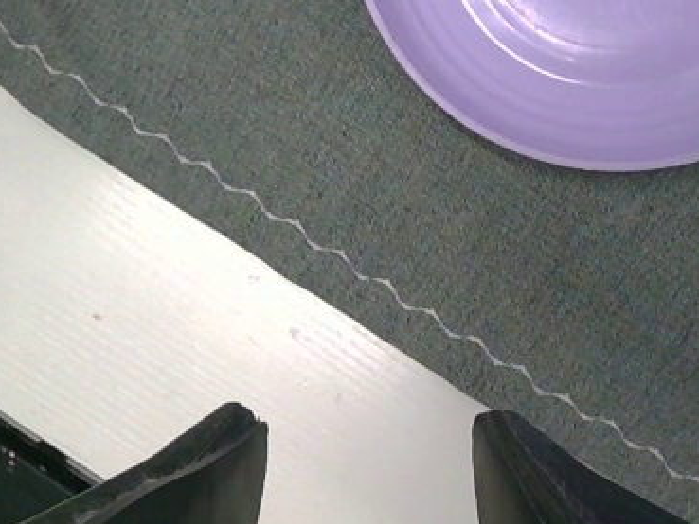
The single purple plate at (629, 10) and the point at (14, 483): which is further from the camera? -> the point at (14, 483)
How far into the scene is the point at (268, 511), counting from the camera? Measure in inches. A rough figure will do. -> about 13 inches
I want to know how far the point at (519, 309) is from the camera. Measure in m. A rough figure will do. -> about 0.31 meters
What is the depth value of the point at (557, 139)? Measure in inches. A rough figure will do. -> about 11 inches
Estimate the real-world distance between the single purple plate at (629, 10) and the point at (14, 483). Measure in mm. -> about 346 millimeters
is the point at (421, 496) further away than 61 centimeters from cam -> no
